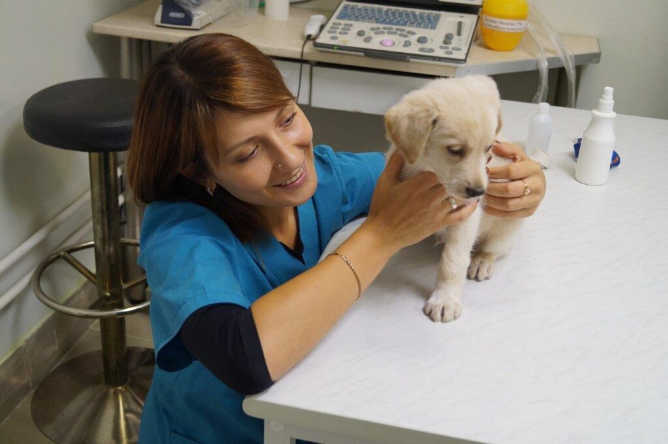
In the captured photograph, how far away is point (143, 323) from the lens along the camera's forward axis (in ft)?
7.91

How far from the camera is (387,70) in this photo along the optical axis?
2.00 m

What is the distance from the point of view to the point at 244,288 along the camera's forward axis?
109 centimetres

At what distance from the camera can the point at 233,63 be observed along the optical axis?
3.25 ft

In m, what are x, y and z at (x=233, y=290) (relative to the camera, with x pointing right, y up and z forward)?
(-0.14, -0.09, 0.93)

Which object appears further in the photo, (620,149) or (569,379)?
(620,149)

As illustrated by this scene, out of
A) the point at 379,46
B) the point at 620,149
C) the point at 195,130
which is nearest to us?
the point at 195,130

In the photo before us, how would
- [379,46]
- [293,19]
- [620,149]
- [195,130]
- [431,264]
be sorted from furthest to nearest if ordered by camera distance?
1. [293,19]
2. [379,46]
3. [620,149]
4. [431,264]
5. [195,130]

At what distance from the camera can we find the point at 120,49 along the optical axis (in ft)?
7.24

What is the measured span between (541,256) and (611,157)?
0.41 metres

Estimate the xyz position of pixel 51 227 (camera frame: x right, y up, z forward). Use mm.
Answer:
(-843, -17, 2014)

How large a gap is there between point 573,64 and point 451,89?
53.3 inches

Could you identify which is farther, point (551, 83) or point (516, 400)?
point (551, 83)

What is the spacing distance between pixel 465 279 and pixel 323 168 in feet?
1.26

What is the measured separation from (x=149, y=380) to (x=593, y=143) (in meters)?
1.46

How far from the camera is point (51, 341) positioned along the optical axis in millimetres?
2156

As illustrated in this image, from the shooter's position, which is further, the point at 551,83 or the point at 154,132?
the point at 551,83

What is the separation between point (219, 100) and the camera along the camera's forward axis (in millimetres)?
959

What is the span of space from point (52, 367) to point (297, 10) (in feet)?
4.86

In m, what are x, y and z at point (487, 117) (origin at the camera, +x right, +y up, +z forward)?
(0.23, 0.16, 1.01)

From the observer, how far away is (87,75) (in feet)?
7.17

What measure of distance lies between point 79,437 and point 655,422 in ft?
5.27

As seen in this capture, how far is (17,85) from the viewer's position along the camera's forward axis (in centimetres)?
183
